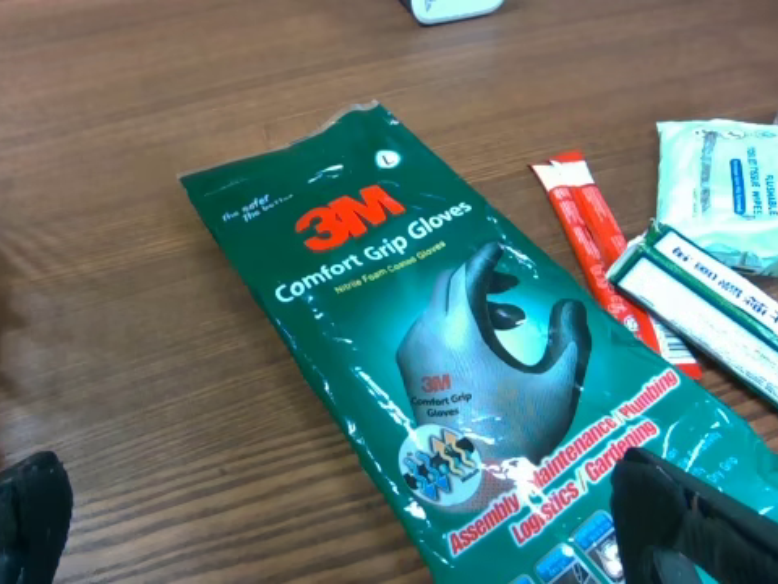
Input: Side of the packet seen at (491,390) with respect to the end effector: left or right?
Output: Pretty sure it's right.
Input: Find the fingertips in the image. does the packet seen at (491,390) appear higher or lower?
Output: The packet seen at (491,390) is higher in the image.
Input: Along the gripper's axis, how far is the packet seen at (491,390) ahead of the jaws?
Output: Still 106mm.
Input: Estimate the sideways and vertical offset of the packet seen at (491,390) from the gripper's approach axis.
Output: The gripper should go 61mm right and 59mm down.
